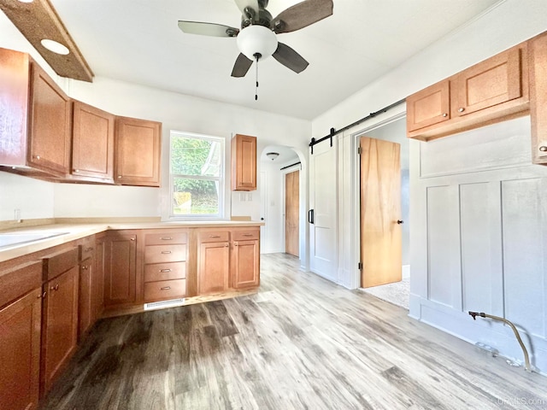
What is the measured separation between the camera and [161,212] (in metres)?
3.02

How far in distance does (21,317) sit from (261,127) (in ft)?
11.2

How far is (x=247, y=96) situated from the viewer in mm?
3225

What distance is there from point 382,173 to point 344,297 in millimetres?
1947

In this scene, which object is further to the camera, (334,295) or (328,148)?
(328,148)

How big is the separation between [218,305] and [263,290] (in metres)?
0.69

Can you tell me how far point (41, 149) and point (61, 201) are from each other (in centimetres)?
119

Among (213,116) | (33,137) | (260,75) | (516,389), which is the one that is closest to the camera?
(516,389)

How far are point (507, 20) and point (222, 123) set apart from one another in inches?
124

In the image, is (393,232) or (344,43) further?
(393,232)

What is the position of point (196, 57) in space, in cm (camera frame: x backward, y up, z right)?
(-239, 162, -85)

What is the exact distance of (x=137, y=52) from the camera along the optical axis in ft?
7.59

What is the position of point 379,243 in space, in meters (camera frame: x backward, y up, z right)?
(-3.35, -0.59, 1.64)

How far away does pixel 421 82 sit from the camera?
89.8 inches

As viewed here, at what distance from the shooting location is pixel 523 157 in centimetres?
161

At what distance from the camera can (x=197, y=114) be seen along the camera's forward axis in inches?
129

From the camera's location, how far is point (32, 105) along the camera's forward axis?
62.1 inches

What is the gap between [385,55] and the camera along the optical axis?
232 cm

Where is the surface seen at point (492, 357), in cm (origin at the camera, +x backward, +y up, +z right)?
(-167, -117, 168)

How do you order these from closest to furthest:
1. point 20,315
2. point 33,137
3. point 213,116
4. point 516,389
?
point 20,315 < point 516,389 < point 33,137 < point 213,116

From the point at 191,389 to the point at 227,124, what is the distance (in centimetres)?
323

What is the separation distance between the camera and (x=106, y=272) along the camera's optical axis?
2.30 metres
